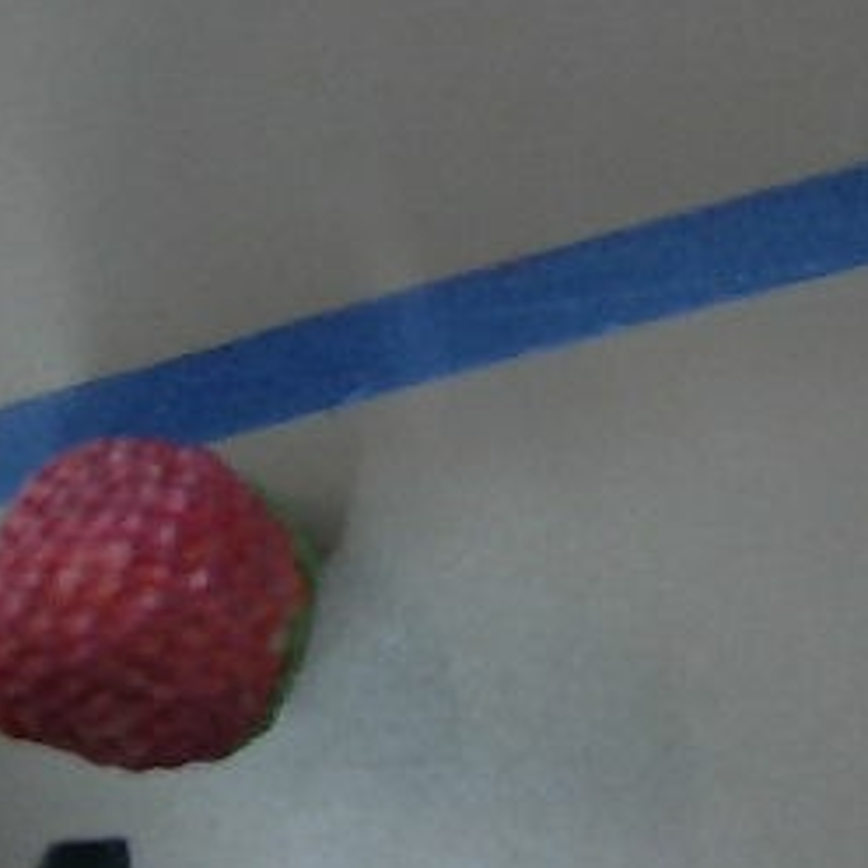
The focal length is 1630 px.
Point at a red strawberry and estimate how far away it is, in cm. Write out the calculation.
Position in the image: (127, 628)
Edges: (77, 753), (180, 444)
Apparent size = sqrt((180 - 77)**2 + (753 - 444)**2) = 326 px
Actual size ~ 3.2 cm
Distance from the camera = focal length * actual size / apparent size = 1630 * 3.2 / 326 = 16.0 cm
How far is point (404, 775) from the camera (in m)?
0.174
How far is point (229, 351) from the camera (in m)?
0.168
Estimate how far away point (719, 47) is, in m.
0.159
